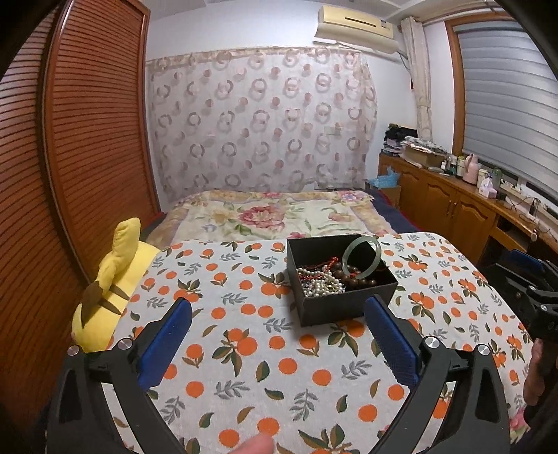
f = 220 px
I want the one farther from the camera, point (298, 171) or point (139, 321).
point (298, 171)
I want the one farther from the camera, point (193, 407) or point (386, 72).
point (386, 72)
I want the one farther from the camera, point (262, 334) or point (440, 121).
point (440, 121)
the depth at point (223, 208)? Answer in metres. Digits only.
1.29
